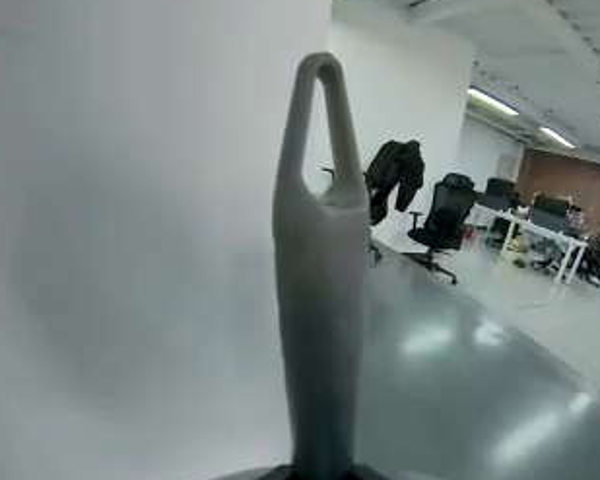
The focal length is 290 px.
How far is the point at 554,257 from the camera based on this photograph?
4.293 metres

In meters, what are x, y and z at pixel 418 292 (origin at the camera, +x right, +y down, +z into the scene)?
(0.893, 0.368, 2.077)

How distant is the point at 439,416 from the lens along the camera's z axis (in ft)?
2.951

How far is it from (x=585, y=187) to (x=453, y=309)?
20.076ft

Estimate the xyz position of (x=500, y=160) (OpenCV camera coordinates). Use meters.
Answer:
(4.423, -2.033, 5.964)

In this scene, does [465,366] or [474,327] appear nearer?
[465,366]

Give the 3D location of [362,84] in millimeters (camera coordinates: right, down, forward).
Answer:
(606, -1631, 2986)

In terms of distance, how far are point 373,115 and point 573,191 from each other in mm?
5409

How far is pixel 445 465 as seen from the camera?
2.232 feet

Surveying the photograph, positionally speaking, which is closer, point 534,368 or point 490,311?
point 534,368

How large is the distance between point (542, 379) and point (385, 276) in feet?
4.654

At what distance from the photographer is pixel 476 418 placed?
873mm

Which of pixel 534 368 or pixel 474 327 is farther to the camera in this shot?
pixel 474 327

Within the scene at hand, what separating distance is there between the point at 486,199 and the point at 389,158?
12.357 ft

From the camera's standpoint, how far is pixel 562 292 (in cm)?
342.8

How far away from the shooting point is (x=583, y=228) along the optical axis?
3.637 metres

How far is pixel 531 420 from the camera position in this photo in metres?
0.833

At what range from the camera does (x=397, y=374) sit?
1154mm

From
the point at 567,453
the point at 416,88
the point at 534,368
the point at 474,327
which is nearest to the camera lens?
the point at 567,453

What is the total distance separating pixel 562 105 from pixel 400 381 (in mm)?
5633

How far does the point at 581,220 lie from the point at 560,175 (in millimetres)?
2376

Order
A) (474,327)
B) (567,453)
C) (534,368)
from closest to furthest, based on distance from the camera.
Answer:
(567,453)
(534,368)
(474,327)

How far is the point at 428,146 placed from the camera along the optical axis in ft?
11.259
